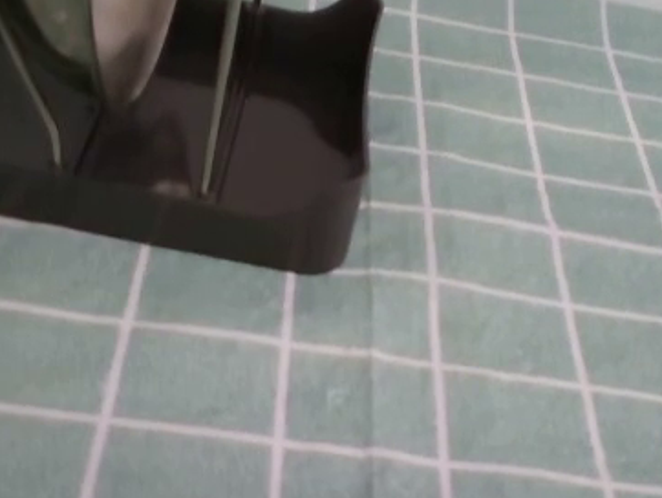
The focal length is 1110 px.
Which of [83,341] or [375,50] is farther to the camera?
[375,50]

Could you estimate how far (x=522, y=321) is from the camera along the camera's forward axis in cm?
37.4

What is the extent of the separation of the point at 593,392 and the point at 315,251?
10.1 cm

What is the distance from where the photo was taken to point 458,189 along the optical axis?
1.410 feet

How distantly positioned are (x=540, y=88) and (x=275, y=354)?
0.743 ft

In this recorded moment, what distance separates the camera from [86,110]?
42.2 cm

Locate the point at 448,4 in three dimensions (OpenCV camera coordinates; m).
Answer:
(0.058, -0.118, 0.551)

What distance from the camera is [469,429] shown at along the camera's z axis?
0.328m

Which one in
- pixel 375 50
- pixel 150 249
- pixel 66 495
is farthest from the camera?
pixel 375 50

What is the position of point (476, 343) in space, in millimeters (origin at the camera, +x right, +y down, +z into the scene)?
(48, 31, 361)

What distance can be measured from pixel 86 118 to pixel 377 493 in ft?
0.634

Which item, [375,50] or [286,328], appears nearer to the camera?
[286,328]

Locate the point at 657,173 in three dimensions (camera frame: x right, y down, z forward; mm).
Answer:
(137, -32, 469)

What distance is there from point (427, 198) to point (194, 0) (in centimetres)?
13.2

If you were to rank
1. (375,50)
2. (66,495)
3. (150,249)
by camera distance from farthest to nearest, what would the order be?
1. (375,50)
2. (150,249)
3. (66,495)

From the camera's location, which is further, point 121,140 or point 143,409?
point 121,140

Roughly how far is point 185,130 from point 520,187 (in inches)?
5.20

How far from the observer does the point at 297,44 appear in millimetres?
469

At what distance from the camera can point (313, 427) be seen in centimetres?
31.7

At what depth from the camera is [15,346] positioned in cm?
32.1

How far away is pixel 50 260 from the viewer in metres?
0.351

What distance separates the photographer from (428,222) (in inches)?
16.07

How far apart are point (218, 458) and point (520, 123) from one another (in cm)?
23.8
